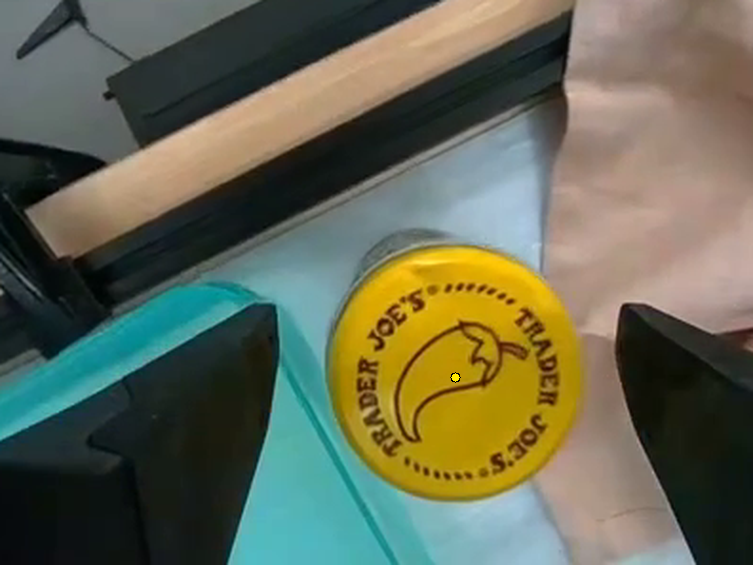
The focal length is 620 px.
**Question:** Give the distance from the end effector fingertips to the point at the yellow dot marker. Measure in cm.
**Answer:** 0.7

